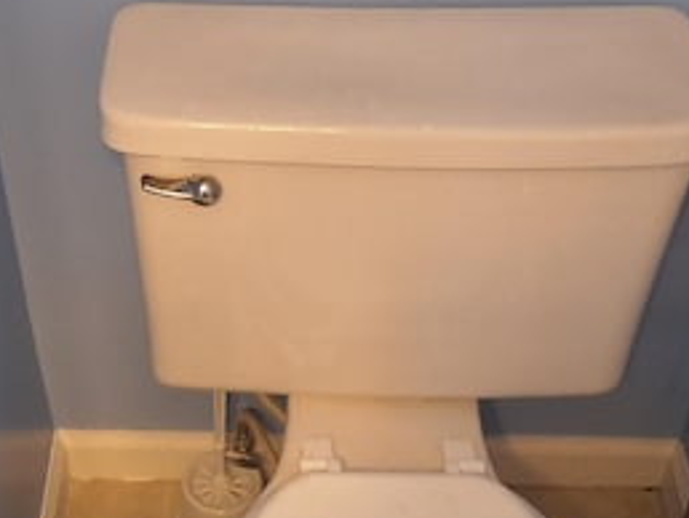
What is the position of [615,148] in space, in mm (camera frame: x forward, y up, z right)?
(1100, 94, 233)

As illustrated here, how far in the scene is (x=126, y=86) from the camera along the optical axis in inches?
43.0

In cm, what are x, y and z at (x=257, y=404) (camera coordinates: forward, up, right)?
(159, -19, -11)

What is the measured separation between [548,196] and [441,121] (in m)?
0.13

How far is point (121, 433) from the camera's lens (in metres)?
1.66

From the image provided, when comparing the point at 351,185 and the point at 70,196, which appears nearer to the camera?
the point at 351,185

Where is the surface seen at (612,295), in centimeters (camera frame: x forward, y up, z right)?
(122, -4, 26)

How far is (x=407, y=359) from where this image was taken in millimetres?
1272

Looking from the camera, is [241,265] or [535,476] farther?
[535,476]

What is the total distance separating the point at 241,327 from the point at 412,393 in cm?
20

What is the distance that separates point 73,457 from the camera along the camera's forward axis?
1.68 meters

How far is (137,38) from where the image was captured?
3.73ft

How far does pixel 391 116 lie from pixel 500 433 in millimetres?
712

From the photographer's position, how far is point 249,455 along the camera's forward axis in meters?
1.60

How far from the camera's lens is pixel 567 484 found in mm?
1729

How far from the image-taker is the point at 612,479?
5.66ft

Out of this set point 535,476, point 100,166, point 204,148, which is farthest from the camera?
point 535,476

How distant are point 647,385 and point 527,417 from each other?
16 cm

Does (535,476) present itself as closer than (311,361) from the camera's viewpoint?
No

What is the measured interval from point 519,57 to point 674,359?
22.9 inches

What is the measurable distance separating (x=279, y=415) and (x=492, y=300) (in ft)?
1.13

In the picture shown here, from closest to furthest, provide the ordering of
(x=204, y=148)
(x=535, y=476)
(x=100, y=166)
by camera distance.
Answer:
(x=204, y=148) → (x=100, y=166) → (x=535, y=476)

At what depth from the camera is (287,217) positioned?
1.15 metres
